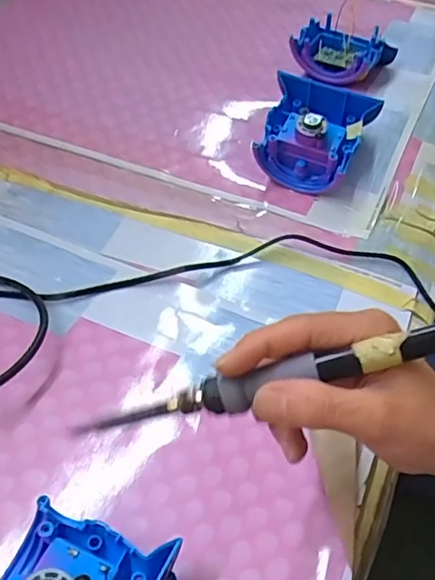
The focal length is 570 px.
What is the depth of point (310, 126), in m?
0.463
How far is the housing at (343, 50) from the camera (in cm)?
55.5
